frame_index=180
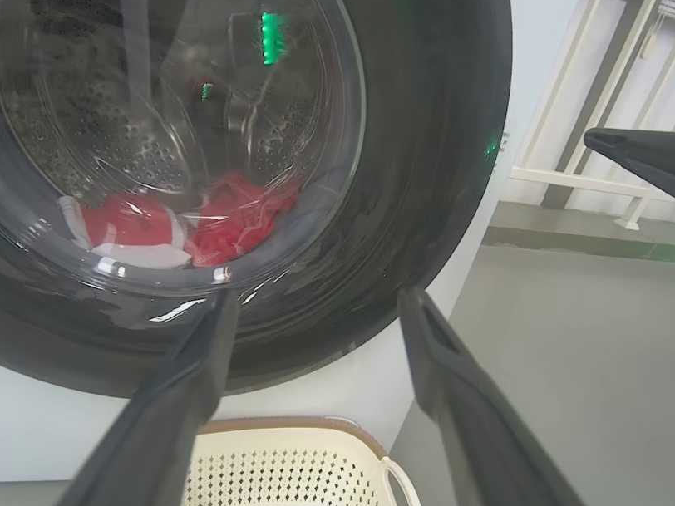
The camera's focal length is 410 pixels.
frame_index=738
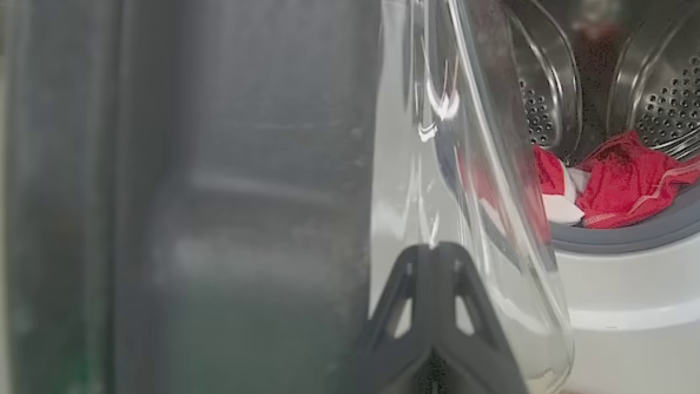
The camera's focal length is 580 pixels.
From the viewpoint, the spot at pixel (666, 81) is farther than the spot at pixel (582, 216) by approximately 220 mm.
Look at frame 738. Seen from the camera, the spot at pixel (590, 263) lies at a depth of 537 mm.
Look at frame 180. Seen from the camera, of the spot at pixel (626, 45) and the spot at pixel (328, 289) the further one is the spot at pixel (626, 45).
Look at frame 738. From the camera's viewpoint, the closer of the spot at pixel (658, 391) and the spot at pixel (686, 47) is the spot at pixel (658, 391).
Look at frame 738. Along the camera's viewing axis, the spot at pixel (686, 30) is 713 mm out.
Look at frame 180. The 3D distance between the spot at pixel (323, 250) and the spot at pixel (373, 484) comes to 302 mm.
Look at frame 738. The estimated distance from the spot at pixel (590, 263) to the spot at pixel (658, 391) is 161 mm.
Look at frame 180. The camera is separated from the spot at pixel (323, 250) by 349 mm.
